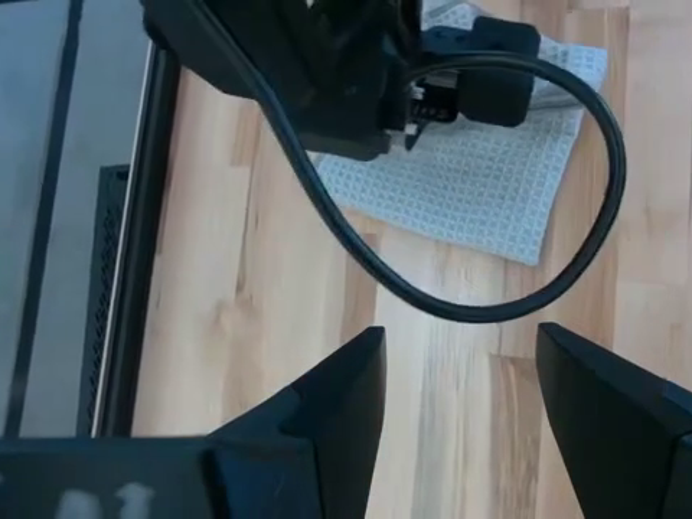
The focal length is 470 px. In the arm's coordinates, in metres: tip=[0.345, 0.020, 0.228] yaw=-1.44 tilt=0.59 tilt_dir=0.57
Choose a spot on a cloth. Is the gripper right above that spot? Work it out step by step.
Cloth: at (463, 189)
Going straight down, the gripper lands at: (522, 347)
Gap right in the image ~ -0.038 m
Gap up in the image ~ 0.119 m
Image right, in the arm's axes = (cos(yaw), sin(yaw)) = (cos(-1.44), sin(-1.44)) = (0.130, -0.991)
Image up, in the arm's axes = (-sin(yaw), cos(yaw)) = (0.991, 0.130)
Move = gap right * image right + gap up * image up = -0.038 * (0.130, -0.991) + 0.119 * (0.991, 0.130) = (0.113, 0.053) m
Target = tip + move = (0.345, 0.020) + (0.113, 0.053) = (0.458, 0.073) m
Length of the move = sqrt(0.113**2 + 0.053**2) = 0.125 m
Lined up (within 0.02 m)? 0.125 >= 0.02, so no
